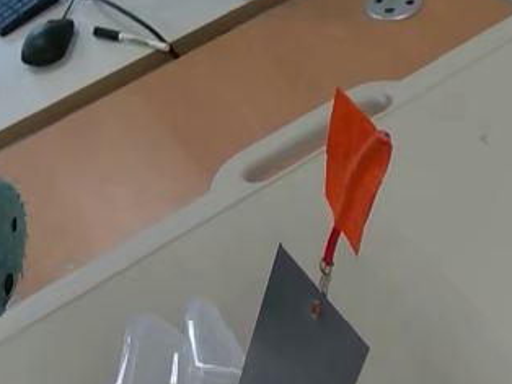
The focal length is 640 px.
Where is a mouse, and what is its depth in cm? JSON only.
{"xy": [46, 44], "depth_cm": 85.8}
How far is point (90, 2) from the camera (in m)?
0.946
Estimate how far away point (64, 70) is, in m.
0.844
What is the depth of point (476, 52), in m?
0.404
